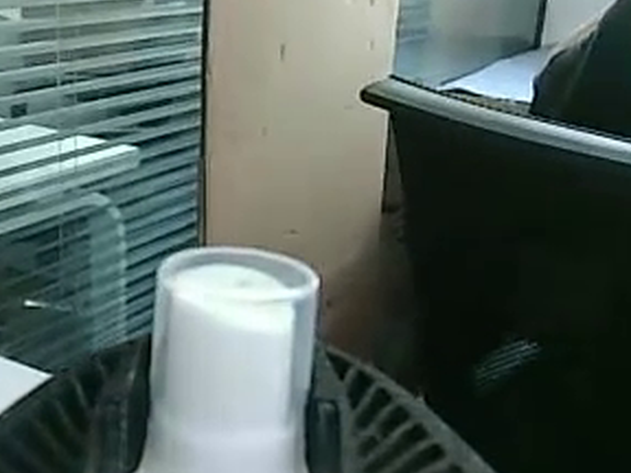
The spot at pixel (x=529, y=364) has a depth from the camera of 0.599 m.
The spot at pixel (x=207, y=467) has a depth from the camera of 0.129 m.
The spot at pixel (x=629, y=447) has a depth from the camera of 0.577 m.
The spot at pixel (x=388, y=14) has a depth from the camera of 1.330 m.
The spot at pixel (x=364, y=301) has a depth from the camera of 1.458 m.
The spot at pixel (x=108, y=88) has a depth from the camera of 1.107 m.
